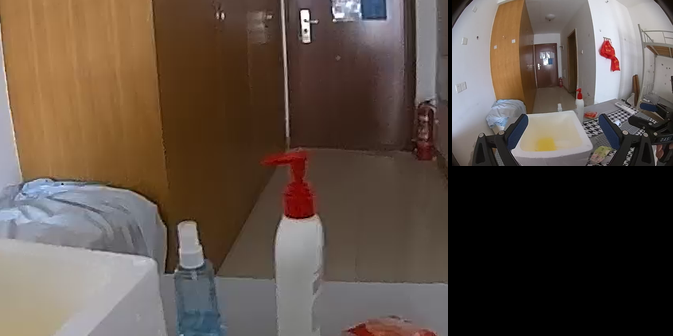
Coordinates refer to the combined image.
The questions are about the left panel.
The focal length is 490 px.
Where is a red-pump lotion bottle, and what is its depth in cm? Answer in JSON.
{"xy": [297, 262], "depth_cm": 39.4}
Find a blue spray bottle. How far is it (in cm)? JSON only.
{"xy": [196, 288], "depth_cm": 46.2}
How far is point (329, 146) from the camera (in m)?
3.92
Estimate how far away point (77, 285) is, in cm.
32.4
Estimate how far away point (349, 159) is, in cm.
362.0
